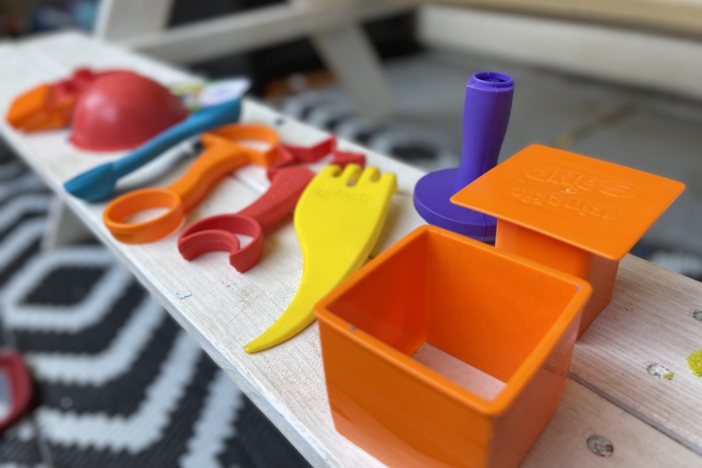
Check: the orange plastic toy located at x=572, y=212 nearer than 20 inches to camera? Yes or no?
Yes

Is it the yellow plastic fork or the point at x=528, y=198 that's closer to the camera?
The point at x=528, y=198

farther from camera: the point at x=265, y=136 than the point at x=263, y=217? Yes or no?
Yes

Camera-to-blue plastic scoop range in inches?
20.0 inches

